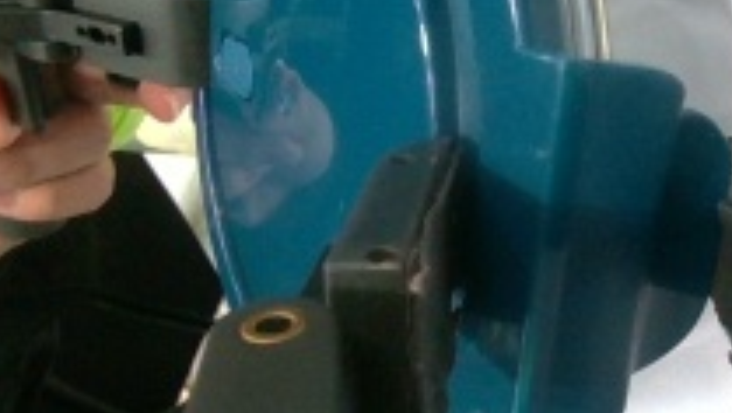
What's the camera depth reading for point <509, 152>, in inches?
3.5 in.

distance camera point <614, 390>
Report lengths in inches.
3.7 in.

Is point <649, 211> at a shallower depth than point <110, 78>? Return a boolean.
True

